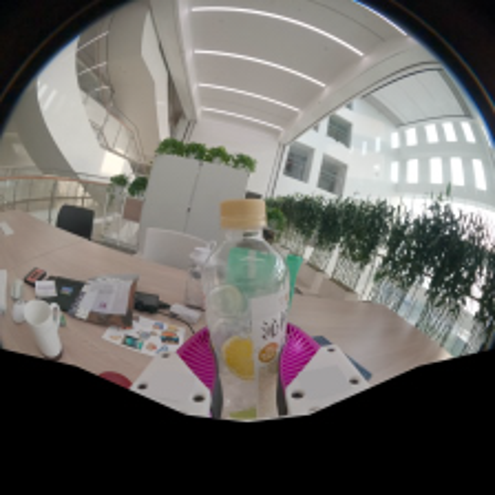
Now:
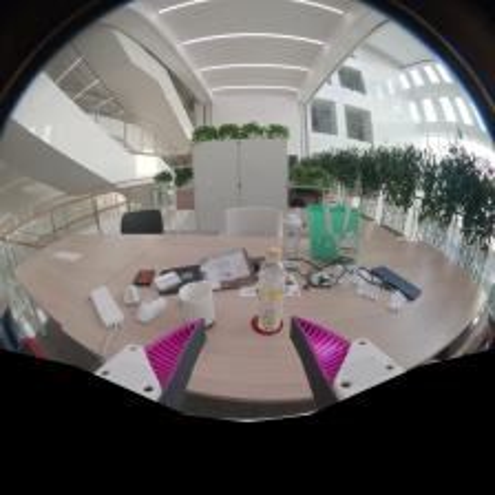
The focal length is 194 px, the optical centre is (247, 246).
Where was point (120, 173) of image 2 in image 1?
[86, 164]
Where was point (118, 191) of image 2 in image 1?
[80, 182]
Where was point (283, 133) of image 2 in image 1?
[249, 165]
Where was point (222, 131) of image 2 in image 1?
[188, 148]
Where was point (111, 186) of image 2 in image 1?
[74, 175]
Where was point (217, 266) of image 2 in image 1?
[99, 291]
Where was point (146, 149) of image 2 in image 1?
[118, 147]
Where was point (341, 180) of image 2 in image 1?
[298, 226]
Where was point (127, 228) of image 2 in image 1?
[62, 222]
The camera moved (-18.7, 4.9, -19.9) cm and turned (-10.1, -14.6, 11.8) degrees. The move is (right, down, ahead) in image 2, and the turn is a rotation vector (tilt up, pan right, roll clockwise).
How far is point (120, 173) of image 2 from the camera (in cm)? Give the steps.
Same point in image 1: (86, 164)
Lens distortion: too large to triangulate
Estimated depth ≈ 352.3 cm
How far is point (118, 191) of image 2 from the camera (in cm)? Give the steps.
Same point in image 1: (80, 182)
Lens distortion: too large to triangulate
Estimated depth ≈ 363.3 cm
